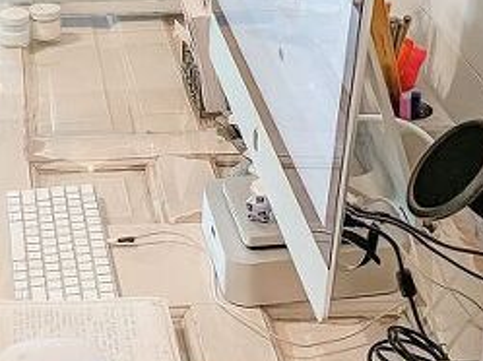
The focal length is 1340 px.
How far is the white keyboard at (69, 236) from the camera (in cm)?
146.9
